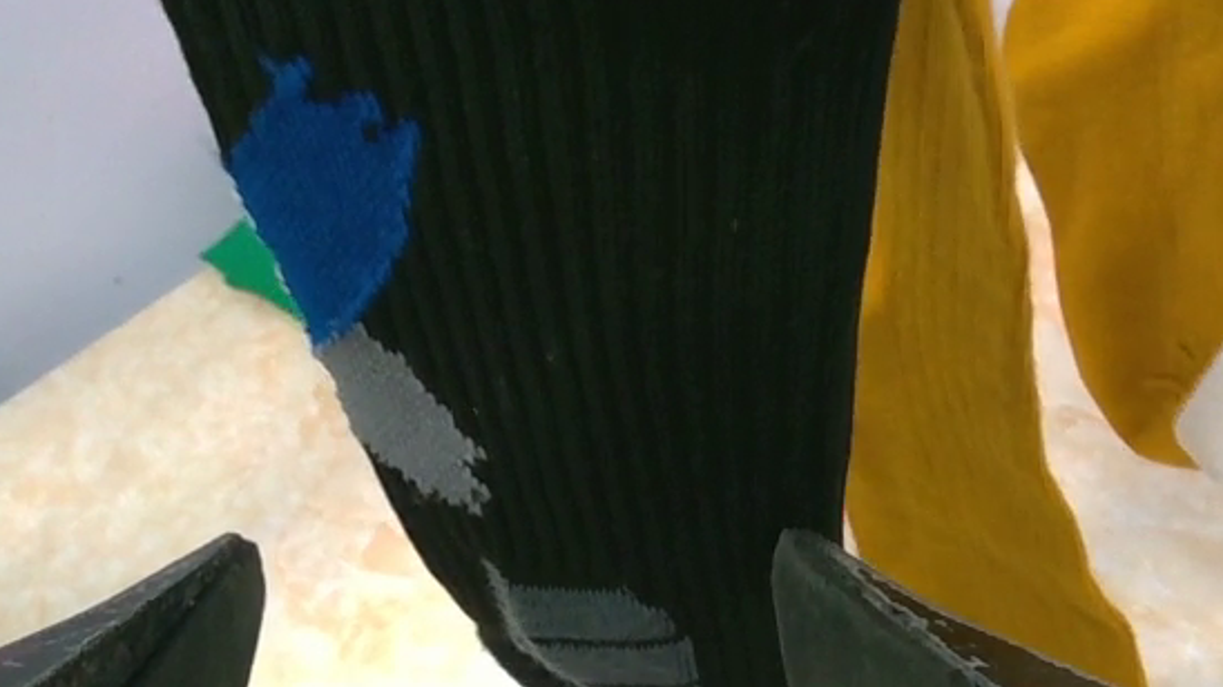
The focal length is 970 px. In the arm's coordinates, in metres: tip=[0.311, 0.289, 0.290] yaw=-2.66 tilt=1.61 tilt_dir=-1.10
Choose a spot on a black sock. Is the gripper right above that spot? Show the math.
Black sock: pixel (603, 282)
Spot straight below the gripper: (543, 612)
Error right in the image: about 0.023 m
Error up in the image: about 0.009 m
Image right, in the arm's axes = (cos(yaw), sin(yaw)) = (cos(-2.66), sin(-2.66)) = (-0.886, -0.463)
Image up, in the arm's axes = (-sin(yaw), cos(yaw)) = (0.463, -0.886)
Move = error right * image right + error up * image up = 0.023 * (-0.886, -0.463) + 0.009 * (0.463, -0.886) = (-0.016, -0.019) m
Target = tip + move = (0.311, 0.289) + (-0.016, -0.019) = (0.295, 0.270) m
Length of the move = sqrt((-0.016)^2 + (-0.019)^2) = 0.025 m
Lined up (within 0.02 m)? 0.025 >= 0.02, so no
